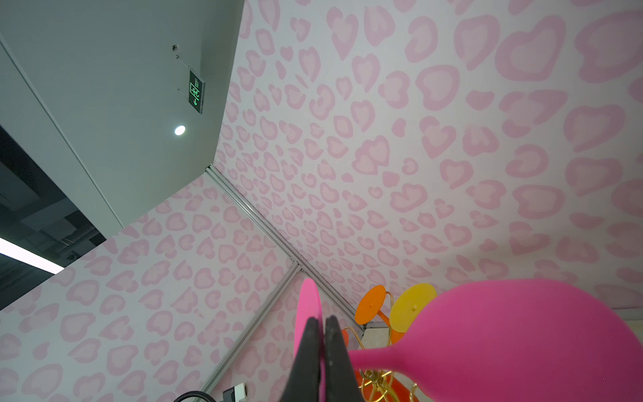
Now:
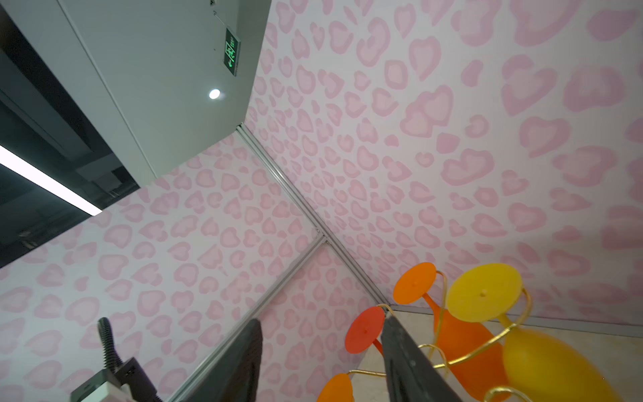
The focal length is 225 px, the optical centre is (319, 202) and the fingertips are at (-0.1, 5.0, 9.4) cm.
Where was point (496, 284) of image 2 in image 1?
[422, 300]
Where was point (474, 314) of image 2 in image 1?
[406, 326]
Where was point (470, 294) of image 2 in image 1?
[405, 310]
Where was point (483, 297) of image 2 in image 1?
[414, 311]
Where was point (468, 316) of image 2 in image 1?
[403, 327]
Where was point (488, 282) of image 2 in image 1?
[417, 299]
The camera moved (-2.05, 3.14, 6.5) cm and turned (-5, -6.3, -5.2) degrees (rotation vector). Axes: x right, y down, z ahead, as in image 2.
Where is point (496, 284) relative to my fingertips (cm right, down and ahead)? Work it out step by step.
Match in image 1: (422, 300)
Lens distortion: small
Without the rotation = (422, 300) rotated by (5, 6.3, 5.2) degrees = (440, 292)
Disparity in x = 440 - 496 = -56 px
Pixels from centre = 440 - 319 = 121 px
Depth = (focal length * move right - pixels from centre * move ahead) / disparity = (225 * (-2.05) - 121 * 6.5) / (-56) = (-461.25 - 786.5) / (-56) = -1247.75 / (-56) = 22.3 cm
Right of the camera ~ 17.6 cm
Down from the camera ~ 7.6 cm
Offset = (right, down, depth) - fingertips = (17.6, 7.6, 22.3) - (-0.1, 5.0, 9.4) = (17.7, 2.6, 12.9) cm
Between the fingers? no
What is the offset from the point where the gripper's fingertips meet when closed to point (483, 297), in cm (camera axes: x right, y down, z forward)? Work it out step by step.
Match in image 1: (414, 311)
Lens distortion: small
Without the rotation = (414, 311) rotated by (5, 6.3, 5.2) degrees = (430, 302)
Disparity in x = 430 - 483 = -53 px
Pixels from centre = 430 - 319 = 111 px
Depth = (focal length * move right - pixels from centre * move ahead) / disparity = (225 * (-2.05) - 111 * 6.5) / (-53) = (-461.25 - 721.5) / (-53) = -1182.75 / (-53) = 22.3 cm
Right of the camera ~ 16.3 cm
Down from the camera ~ 8.8 cm
Offset = (right, down, depth) - fingertips = (16.3, 8.8, 22.3) - (-0.1, 5.0, 9.4) = (16.4, 3.8, 12.9) cm
Between the fingers? no
